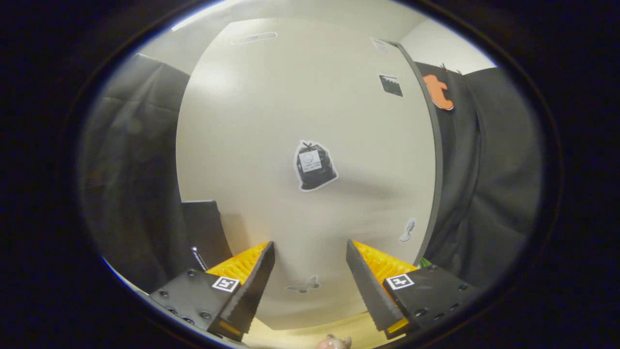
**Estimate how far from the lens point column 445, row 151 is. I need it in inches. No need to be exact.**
24in

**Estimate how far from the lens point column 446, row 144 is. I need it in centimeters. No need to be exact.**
59cm

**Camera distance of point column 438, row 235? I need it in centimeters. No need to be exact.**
68cm

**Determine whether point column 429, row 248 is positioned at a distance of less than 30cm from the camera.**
no

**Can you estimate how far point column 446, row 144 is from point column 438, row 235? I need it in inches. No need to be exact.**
24in

